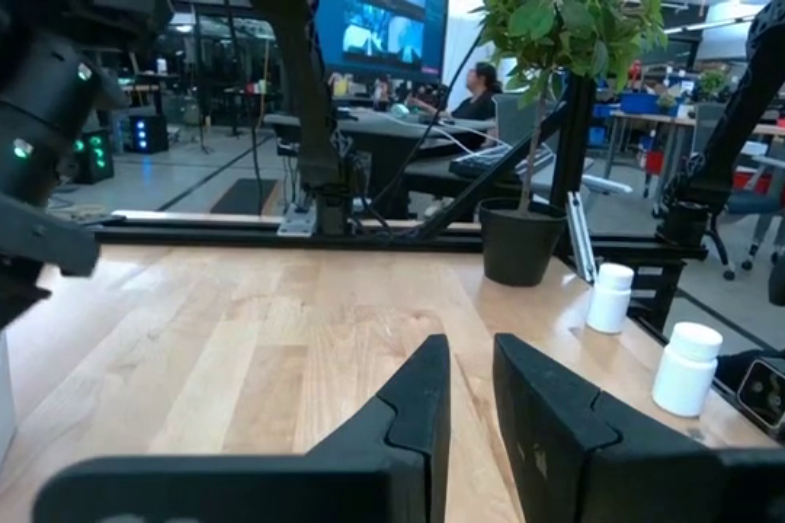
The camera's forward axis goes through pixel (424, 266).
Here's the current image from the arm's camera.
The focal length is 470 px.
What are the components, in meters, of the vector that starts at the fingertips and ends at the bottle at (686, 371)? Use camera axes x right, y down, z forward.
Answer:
(0.205, 0.066, 0.273)
